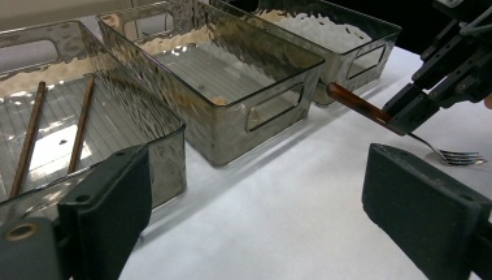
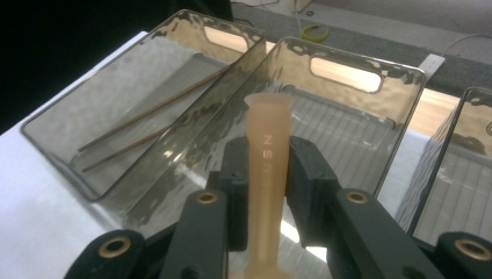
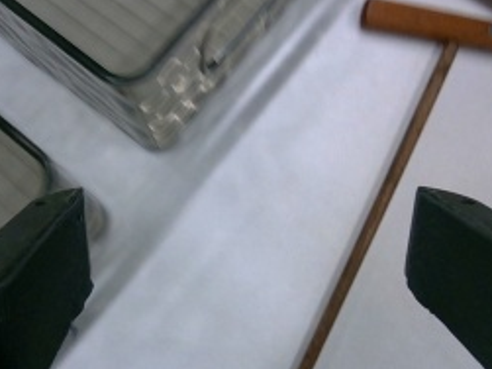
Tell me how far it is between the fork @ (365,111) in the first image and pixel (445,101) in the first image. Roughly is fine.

About 6 cm

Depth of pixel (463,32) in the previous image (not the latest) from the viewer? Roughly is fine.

About 135 cm

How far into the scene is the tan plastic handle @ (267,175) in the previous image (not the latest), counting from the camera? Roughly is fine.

About 8 cm

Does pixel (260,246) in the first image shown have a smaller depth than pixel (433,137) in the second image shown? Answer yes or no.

Yes

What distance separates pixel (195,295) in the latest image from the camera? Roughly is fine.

About 19 cm

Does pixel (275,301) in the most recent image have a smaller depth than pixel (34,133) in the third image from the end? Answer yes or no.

Yes

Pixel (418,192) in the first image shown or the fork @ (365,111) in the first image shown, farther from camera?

The fork @ (365,111) in the first image shown

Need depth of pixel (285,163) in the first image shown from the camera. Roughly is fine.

About 30 cm

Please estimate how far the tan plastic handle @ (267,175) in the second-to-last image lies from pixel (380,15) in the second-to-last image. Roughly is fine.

About 184 cm

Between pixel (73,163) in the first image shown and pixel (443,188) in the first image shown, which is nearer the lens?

Pixel (443,188) in the first image shown

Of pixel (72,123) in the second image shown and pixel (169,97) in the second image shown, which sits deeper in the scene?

Pixel (169,97) in the second image shown

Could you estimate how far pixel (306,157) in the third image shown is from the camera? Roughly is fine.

About 20 cm

